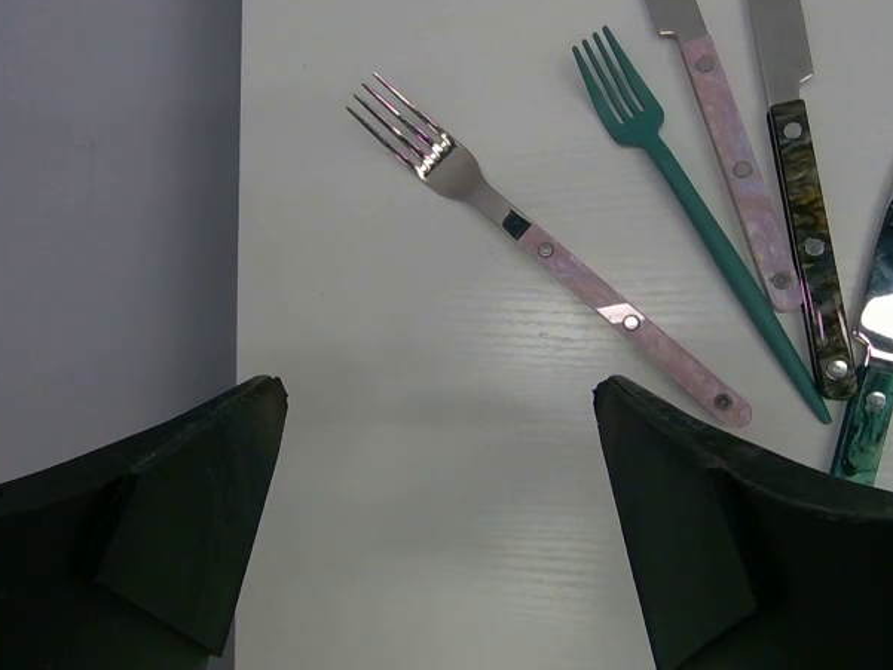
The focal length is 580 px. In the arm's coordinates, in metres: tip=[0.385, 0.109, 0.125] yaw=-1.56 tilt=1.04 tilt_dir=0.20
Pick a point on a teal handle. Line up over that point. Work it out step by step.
Teal handle: at (865, 425)
Where the gripper would land: (524, 388)
Gap right in the image ≈ 0.127 m
Gap up in the image ≈ -0.014 m
Image right, in the arm's axes = (cos(yaw), sin(yaw)) = (cos(-1.56), sin(-1.56)) = (0.011, -1.000)
Image up, in the arm's axes = (-sin(yaw), cos(yaw)) = (1.000, 0.011)
Move = gap right × image right + gap up × image up = 0.127 × (0.011, -1.000) + (-0.014) × (1.000, 0.011) = (-0.013, -0.127) m
Target = tip + move = (0.385, 0.109) + (-0.013, -0.127) = (0.372, -0.018) m
Length of the move = √((-0.013)² + (-0.127)²) = 0.128 m
Lined up to begin with (within 0.02 m)? 0.128 ≥ 0.02, so no
